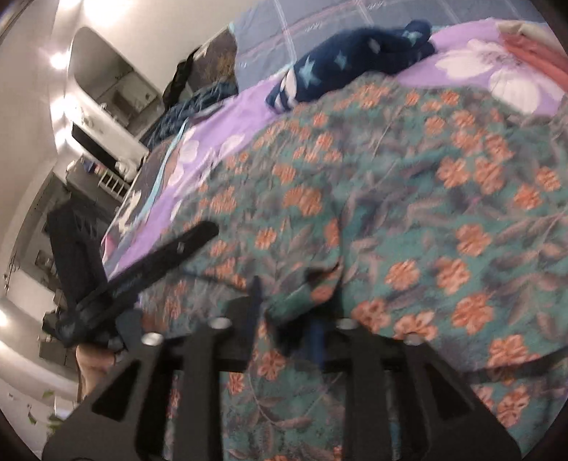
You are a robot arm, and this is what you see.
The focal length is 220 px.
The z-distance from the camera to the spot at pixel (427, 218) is 110 millimetres.
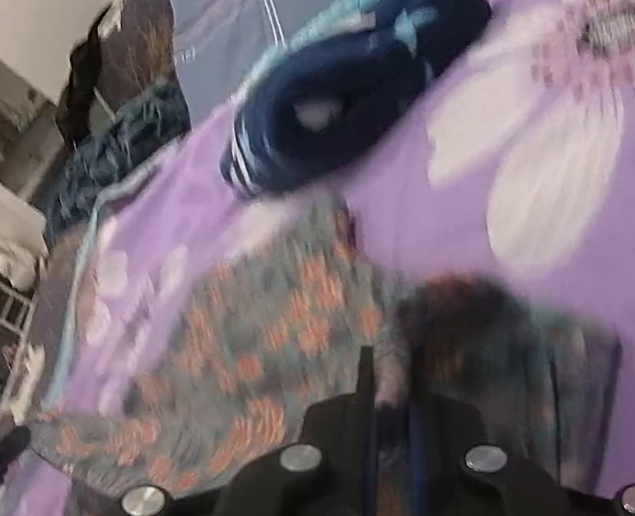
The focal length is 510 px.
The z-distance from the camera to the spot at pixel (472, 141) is 240 millimetres.
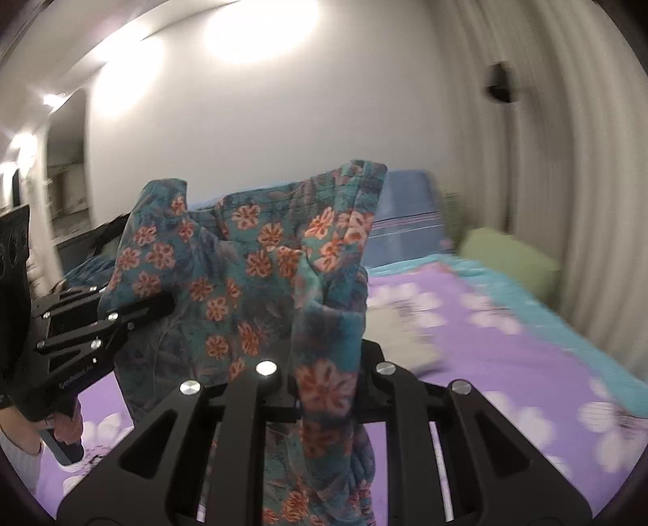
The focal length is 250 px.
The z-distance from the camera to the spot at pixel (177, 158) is 1256 millimetres.
